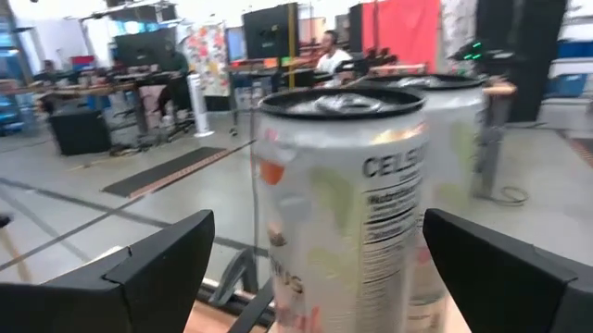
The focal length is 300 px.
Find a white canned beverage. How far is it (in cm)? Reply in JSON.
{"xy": [340, 143], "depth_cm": 7.7}
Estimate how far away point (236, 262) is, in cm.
42.8
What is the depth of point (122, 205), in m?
2.527
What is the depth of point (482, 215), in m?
2.040
